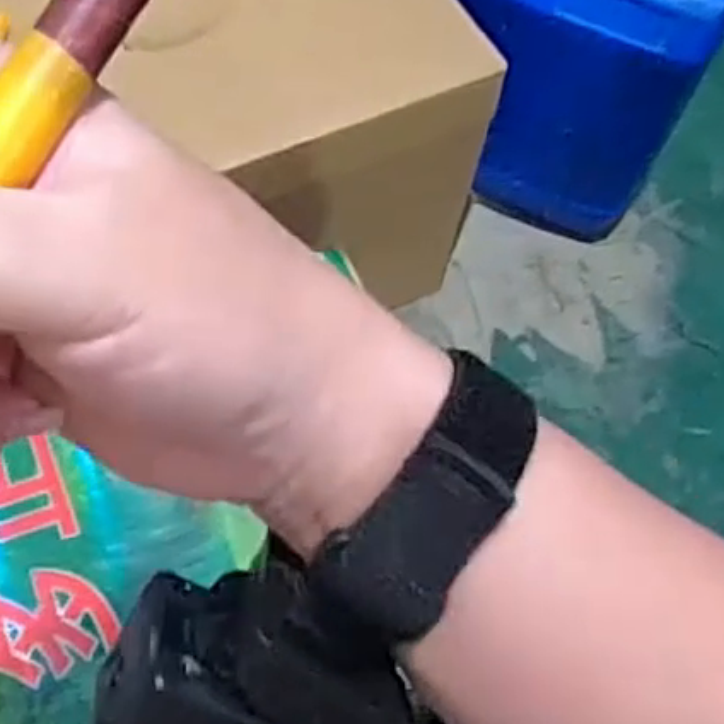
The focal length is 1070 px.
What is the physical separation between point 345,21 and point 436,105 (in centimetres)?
8.1

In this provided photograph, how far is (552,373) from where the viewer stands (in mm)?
859

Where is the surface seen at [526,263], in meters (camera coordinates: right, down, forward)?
(0.135, -0.081, 0.893)

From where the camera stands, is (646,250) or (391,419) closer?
(391,419)

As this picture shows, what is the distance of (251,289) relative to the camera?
7.14 inches

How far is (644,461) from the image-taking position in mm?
865

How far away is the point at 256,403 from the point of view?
0.189 m

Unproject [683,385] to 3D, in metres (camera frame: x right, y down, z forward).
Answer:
(0.253, 0.018, 0.864)

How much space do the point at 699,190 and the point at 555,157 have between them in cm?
18.7

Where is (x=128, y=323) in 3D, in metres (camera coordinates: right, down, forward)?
(-0.038, -0.006, 0.170)

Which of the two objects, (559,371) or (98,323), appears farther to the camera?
(559,371)

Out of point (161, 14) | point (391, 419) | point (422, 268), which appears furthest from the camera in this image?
point (422, 268)

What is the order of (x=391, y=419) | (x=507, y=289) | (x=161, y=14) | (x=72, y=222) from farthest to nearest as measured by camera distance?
(x=507, y=289)
(x=161, y=14)
(x=391, y=419)
(x=72, y=222)

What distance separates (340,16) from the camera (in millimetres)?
660

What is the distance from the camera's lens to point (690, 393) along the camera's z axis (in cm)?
86.5

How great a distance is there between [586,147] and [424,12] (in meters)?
0.218

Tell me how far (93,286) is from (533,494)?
9.6 centimetres

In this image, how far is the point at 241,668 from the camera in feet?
0.703

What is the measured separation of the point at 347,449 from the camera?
0.663 ft

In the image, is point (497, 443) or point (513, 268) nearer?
point (497, 443)

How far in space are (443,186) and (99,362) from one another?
58.2cm

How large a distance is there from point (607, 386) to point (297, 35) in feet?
1.261

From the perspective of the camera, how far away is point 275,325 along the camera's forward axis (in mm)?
185
